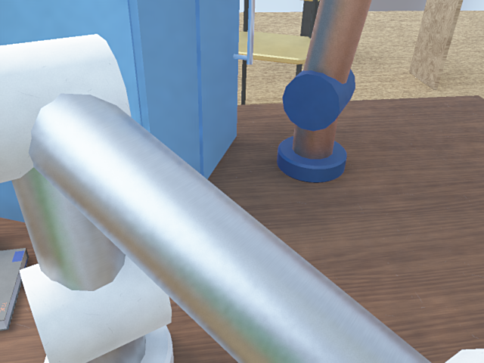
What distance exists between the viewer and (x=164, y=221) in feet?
0.830

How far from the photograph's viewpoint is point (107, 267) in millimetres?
351

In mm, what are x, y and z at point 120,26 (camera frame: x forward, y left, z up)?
(444, 125, 160)

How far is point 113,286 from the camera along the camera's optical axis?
0.354m

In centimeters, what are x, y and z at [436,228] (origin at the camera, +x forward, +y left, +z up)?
(66.6, -30.0, -7.2)

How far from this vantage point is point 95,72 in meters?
0.304

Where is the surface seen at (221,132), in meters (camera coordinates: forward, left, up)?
(0.787, 0.038, 0.089)

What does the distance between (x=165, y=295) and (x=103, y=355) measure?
0.258 ft

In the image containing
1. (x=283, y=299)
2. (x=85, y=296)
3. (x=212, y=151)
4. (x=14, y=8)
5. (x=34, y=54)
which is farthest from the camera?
(x=212, y=151)

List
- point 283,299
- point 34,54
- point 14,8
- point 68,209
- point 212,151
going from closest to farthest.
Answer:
point 283,299 < point 34,54 < point 68,209 < point 14,8 < point 212,151

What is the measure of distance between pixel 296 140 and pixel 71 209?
1.650 ft

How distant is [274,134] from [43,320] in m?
0.659

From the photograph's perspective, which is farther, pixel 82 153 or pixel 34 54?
pixel 34 54

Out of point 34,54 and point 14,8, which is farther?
point 14,8

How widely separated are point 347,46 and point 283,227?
0.948 feet

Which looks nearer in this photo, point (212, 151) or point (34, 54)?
point (34, 54)

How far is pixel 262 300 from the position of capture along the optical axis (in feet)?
0.764

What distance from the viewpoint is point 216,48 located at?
0.681 meters

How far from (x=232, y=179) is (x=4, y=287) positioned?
38.6 centimetres

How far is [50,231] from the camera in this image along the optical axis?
0.327 m

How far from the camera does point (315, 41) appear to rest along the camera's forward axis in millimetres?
663

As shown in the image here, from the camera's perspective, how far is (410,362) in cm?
22.6

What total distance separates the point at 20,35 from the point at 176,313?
36.3cm
